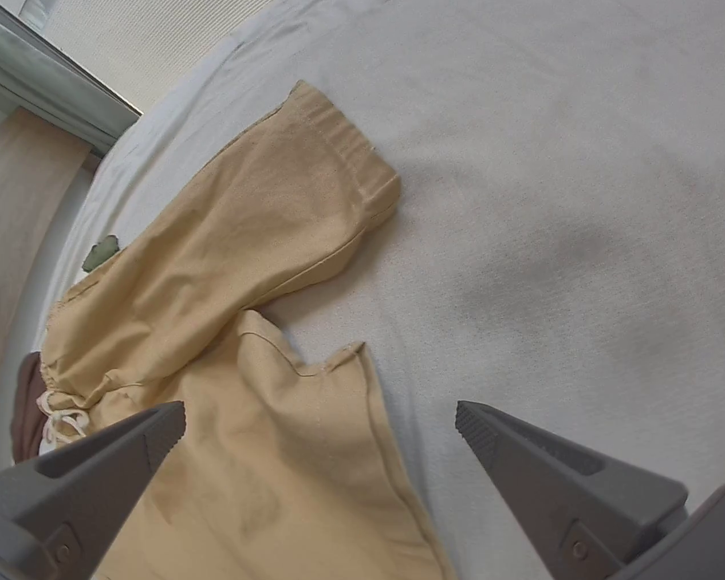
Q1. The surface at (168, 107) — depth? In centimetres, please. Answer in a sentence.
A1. The camera sees the surface at (168, 107) at a depth of 61.6 centimetres.

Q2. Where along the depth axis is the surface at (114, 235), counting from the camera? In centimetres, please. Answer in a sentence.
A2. Measured from the camera, the surface at (114, 235) is 37.7 centimetres away.

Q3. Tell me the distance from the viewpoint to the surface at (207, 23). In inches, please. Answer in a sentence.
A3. The distance from the camera to the surface at (207, 23) is 27.5 inches.

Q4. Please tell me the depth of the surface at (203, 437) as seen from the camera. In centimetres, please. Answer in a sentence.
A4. The z-distance from the camera to the surface at (203, 437) is 15.2 centimetres.

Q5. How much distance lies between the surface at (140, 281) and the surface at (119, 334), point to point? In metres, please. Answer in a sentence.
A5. The estimated distance from the surface at (119, 334) to the surface at (140, 281) is 0.062 metres.

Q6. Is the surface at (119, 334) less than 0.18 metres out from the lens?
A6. No.

